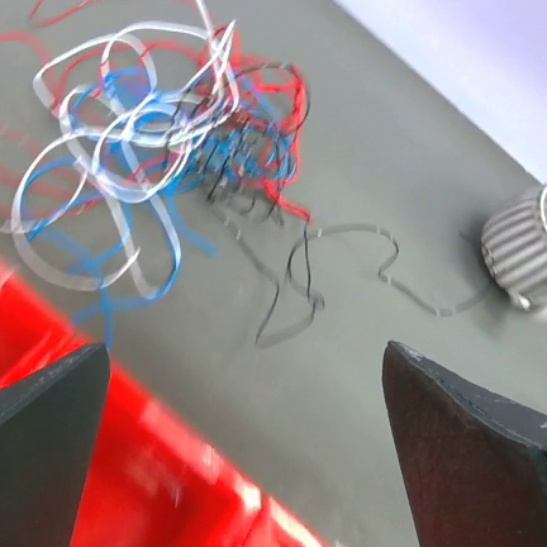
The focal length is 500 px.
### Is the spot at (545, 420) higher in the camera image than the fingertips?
No

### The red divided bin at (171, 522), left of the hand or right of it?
Left

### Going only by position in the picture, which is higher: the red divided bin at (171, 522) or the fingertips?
The fingertips

